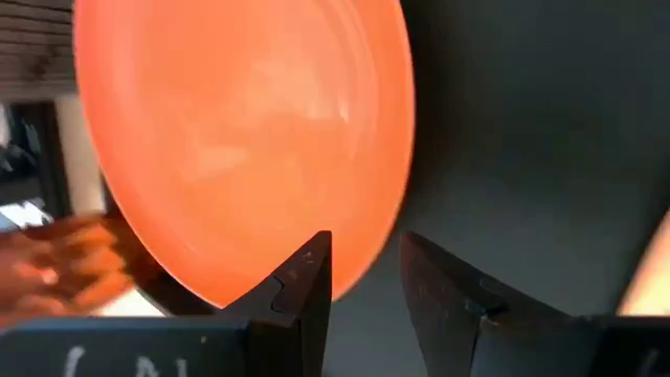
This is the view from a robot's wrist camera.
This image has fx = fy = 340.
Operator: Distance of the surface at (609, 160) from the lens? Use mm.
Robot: 125
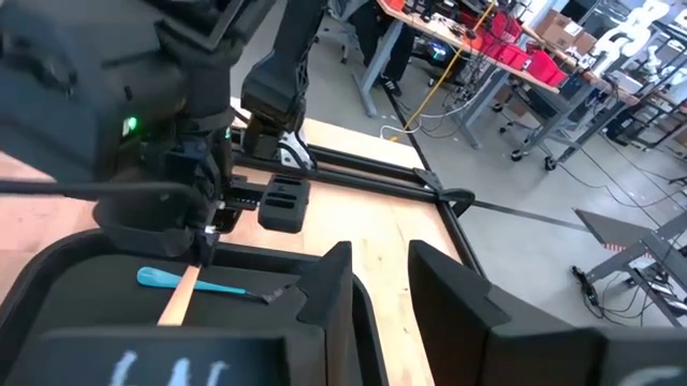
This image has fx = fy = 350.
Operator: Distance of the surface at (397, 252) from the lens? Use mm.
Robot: 548
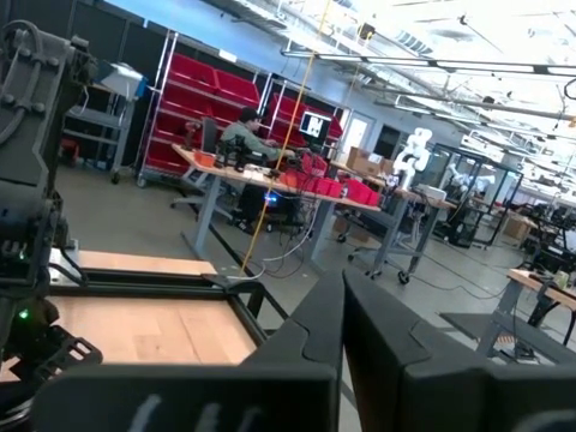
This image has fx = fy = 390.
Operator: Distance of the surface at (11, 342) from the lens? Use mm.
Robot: 371
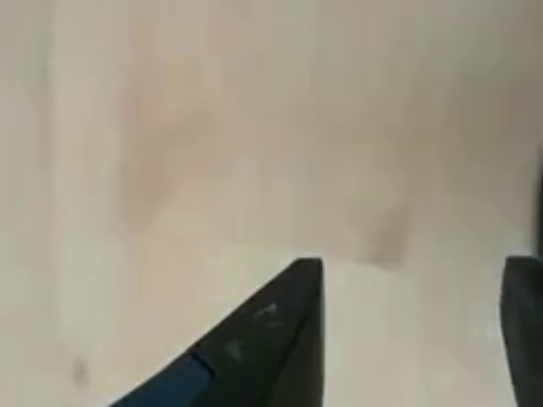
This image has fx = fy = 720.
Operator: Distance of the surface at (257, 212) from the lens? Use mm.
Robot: 166
